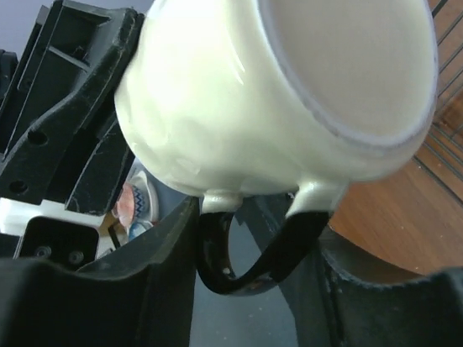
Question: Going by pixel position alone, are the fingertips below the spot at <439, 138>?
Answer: Yes.

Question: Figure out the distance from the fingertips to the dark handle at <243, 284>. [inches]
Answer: 2.1 in.

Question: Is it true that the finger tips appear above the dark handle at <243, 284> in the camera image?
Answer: Yes.

